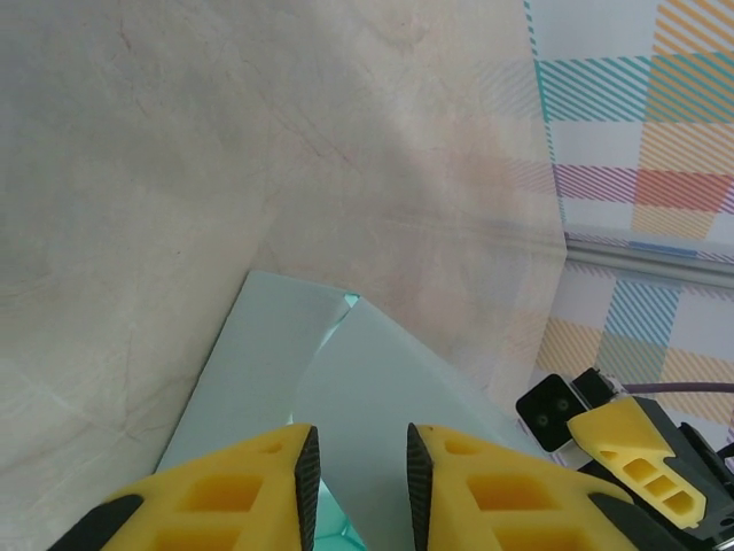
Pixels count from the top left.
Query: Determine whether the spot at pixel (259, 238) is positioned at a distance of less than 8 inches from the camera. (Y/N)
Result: Y.
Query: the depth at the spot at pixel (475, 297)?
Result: ~14.3 inches.
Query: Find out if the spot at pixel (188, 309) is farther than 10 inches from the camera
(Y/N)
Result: N.
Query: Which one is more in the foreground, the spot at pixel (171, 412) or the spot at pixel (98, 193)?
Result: The spot at pixel (98, 193).
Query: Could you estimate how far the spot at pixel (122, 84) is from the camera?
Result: ~4.1 inches.
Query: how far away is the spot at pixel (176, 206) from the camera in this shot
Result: ~4.8 inches.
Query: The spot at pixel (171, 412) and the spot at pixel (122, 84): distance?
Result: ~3.6 inches.
